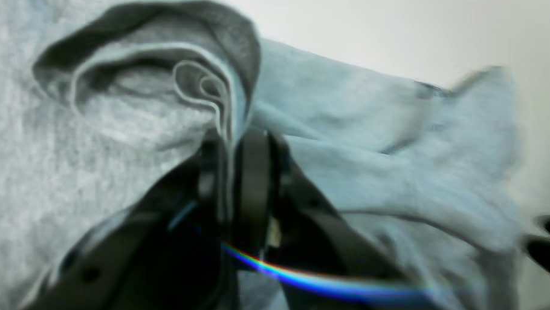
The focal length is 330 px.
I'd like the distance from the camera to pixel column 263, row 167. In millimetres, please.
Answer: Close to 98 mm.
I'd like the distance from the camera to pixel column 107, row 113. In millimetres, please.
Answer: Close to 145 mm.
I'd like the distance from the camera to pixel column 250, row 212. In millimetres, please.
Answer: Close to 95 mm.
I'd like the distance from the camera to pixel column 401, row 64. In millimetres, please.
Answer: Close to 280 mm.
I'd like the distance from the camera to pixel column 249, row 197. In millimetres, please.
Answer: Close to 95 mm.
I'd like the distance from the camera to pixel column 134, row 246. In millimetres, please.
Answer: Close to 67 mm.
